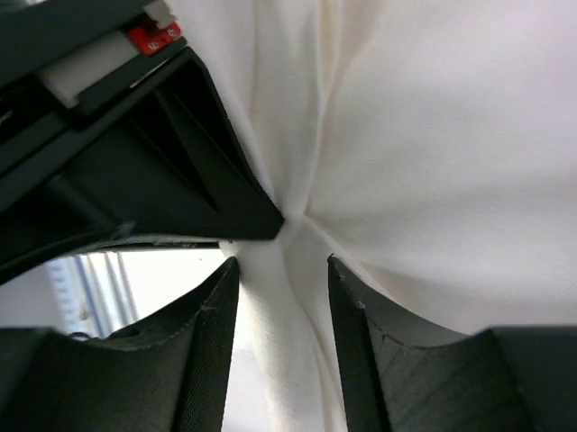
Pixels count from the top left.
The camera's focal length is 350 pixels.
- does the cloth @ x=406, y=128 fall within 42 mm of gripper tips
- no
